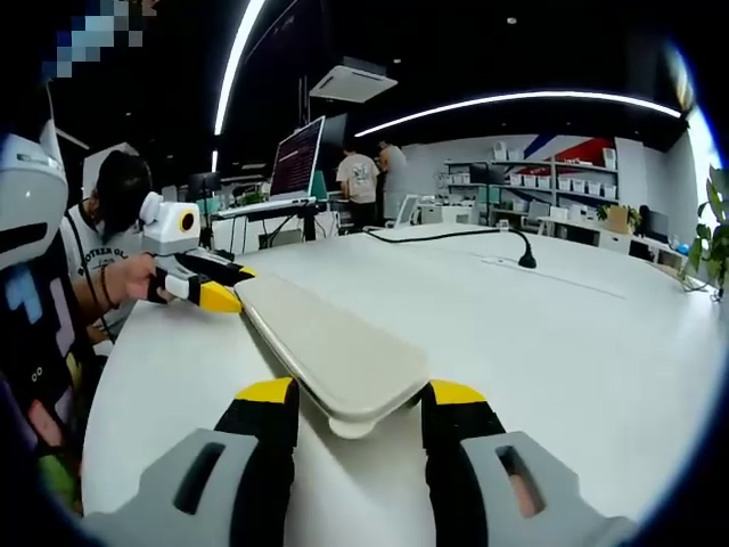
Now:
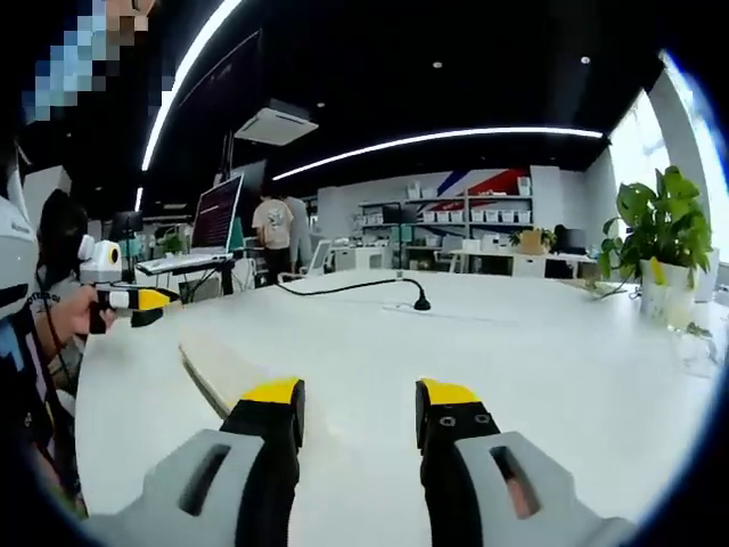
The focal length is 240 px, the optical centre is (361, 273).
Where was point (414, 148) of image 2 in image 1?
[497, 108]
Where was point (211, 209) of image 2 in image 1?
[290, 155]
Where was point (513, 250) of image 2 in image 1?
[599, 224]
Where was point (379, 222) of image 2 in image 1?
[466, 182]
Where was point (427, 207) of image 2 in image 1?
[514, 170]
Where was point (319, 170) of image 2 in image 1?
[402, 127]
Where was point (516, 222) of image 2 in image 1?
[602, 196]
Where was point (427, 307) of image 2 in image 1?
[533, 264]
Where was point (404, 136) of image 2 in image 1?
[487, 94]
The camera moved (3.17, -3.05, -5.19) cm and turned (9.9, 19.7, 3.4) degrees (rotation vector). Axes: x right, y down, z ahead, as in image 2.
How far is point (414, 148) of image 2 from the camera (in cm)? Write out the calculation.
Match in image 1: (497, 108)
Lens distortion: too large to triangulate
Depth by eye ≈ 444.2 cm
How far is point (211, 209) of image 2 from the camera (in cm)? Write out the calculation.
Match in image 1: (290, 155)
Lens distortion: too large to triangulate
Depth by eye ≈ 68.2 cm
